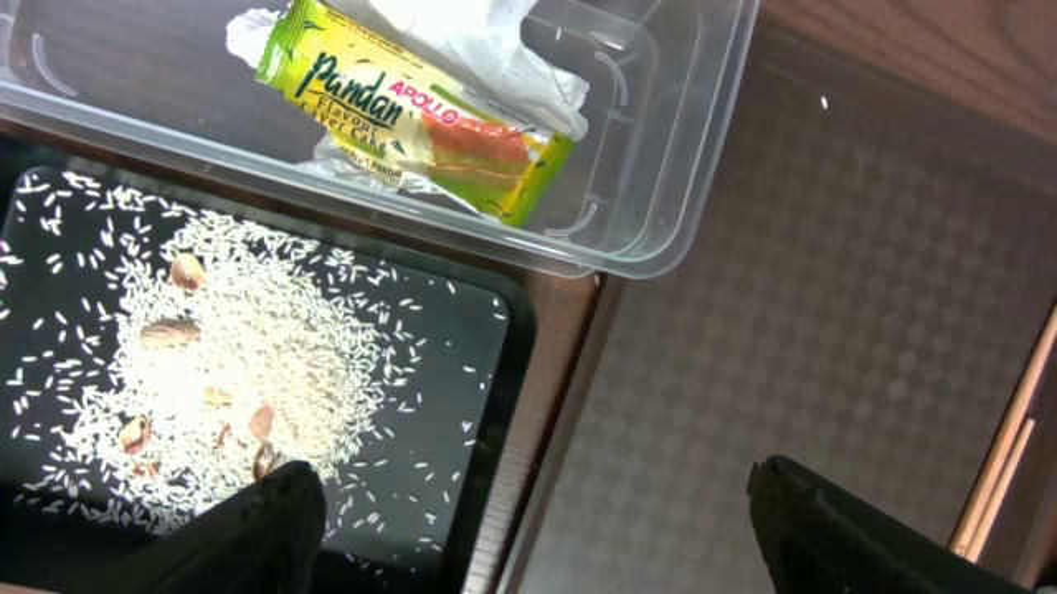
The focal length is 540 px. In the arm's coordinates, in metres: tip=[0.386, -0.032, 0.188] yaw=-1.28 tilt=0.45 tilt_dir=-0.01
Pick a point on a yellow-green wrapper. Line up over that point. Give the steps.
Yellow-green wrapper: pixel (408, 121)
Where the gripper would land: (479, 351)
Error right in the picture ≈ -0.035 m
Error up in the picture ≈ 0.110 m
Picture right, in the arm's axes = (cos(yaw), sin(yaw)) = (cos(-1.28), sin(-1.28)) = (0.287, -0.958)
Picture up, in the arm's axes = (-sin(yaw), cos(yaw)) = (0.958, 0.287)
Move = error right · picture right + error up · picture up = -0.035 · (0.287, -0.958) + 0.110 · (0.958, 0.287) = (0.095, 0.065) m
Target = tip + move = (0.386, -0.032) + (0.095, 0.065) = (0.481, 0.033) m
Length of the move = √(0.095² + 0.065²) = 0.115 m
Already lined up (within 0.02 m)? 0.115 ≥ 0.02, so no
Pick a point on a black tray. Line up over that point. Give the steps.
Black tray: pixel (53, 543)
Where the gripper would land: (479, 351)
Error right in the picture ≈ -0.212 m
Error up in the picture ≈ -0.097 m
Picture right, in the arm's axes = (cos(yaw), sin(yaw)) = (cos(-1.28), sin(-1.28)) = (0.287, -0.958)
Picture up, in the arm's axes = (-sin(yaw), cos(yaw)) = (0.958, 0.287)
Move = error right · picture right + error up · picture up = -0.212 · (0.287, -0.958) + (-0.097) · (0.958, 0.287) = (-0.154, 0.175) m
Target = tip + move = (0.386, -0.032) + (-0.154, 0.175) = (0.232, 0.143) m
Length of the move = √((-0.154)² + 0.175²) = 0.233 m
Already lined up (within 0.02 m)? 0.233 ≥ 0.02, so no
